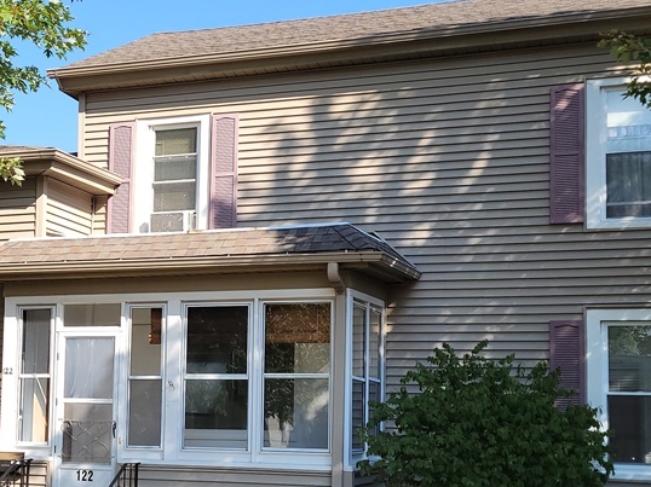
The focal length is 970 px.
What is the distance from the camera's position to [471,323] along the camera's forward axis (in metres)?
12.3

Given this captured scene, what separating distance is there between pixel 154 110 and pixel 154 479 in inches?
217

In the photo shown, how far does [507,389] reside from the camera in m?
10.7

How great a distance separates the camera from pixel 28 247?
1224cm

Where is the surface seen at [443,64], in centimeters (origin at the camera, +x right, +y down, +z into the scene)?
(149, -229, 1303)

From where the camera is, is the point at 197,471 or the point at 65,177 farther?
the point at 65,177

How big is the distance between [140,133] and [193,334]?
3.71m

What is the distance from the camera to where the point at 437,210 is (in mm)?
12656

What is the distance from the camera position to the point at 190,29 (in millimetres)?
16346

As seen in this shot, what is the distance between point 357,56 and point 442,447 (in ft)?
18.3

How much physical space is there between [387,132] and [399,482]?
478 centimetres

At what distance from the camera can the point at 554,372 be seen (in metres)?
10.7

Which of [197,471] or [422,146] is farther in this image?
[422,146]

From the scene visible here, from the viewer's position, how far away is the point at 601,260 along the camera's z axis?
1204 centimetres

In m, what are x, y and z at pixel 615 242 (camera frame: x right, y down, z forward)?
(3.41, 0.01, 12.06)

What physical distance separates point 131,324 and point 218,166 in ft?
9.32

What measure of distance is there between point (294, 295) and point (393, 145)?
297cm

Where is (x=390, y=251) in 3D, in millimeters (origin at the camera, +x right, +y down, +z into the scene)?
(752, 113, 11783)

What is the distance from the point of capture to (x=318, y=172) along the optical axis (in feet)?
43.3

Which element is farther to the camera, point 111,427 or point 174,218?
point 174,218

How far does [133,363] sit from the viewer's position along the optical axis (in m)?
11.6
